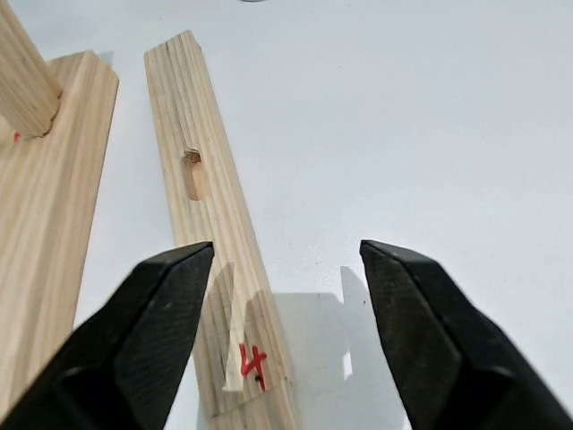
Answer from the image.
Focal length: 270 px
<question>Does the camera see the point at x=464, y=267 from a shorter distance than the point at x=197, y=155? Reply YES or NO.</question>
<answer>YES.</answer>
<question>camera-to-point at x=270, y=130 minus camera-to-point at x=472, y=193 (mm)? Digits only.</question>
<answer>33</answer>
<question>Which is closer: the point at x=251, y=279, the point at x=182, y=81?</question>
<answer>point at x=251, y=279</answer>
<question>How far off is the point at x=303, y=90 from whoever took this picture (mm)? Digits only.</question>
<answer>180</answer>
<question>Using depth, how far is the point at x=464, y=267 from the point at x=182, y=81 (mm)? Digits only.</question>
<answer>208</answer>
